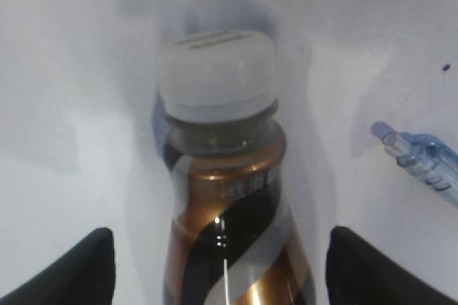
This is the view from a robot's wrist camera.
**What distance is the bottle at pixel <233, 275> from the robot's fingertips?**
9 mm

